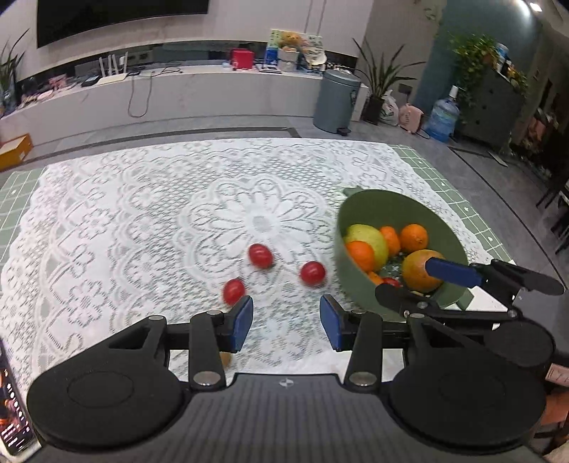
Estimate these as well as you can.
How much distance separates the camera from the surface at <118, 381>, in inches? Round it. 2in
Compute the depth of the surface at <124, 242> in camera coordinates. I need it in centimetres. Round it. 33cm
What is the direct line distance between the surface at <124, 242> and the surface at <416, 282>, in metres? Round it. 0.41m
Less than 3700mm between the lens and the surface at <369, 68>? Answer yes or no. yes
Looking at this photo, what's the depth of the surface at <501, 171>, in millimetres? 2152mm
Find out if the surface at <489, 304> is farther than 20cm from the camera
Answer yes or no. yes
